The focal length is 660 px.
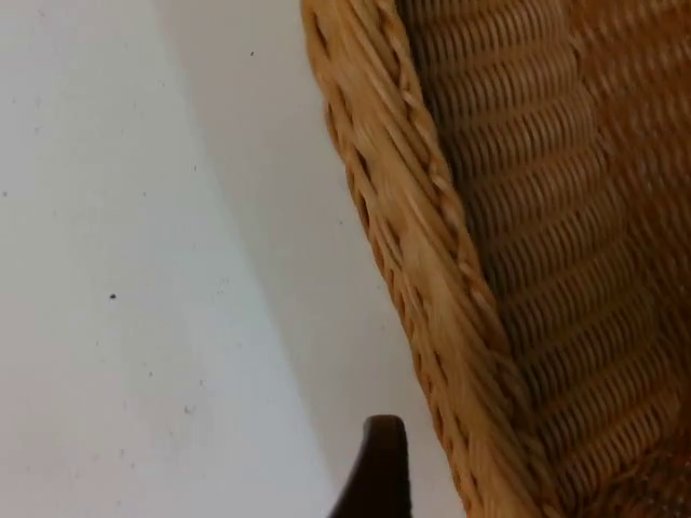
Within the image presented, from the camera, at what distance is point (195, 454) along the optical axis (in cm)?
20.4

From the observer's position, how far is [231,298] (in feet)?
0.711

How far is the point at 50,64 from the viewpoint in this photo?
0.205 meters

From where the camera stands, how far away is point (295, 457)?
0.221 metres

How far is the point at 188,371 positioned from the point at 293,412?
3.9cm

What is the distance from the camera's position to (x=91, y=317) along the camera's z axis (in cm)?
19.6

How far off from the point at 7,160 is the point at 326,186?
0.103 m

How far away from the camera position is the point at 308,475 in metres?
0.223

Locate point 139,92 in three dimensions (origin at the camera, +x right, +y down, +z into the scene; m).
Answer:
(-0.068, -0.058, 0.217)

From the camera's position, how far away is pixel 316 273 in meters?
0.234

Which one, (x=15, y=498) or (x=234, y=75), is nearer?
(x=15, y=498)

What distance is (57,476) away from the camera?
0.186m

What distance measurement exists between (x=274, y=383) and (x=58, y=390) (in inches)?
2.57

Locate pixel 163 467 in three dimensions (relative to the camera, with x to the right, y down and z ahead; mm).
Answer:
(-55, 59, 199)

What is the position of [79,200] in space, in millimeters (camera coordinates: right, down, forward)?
(-82, -22, 203)

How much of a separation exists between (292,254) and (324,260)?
1.3 cm

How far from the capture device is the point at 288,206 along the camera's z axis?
0.770ft
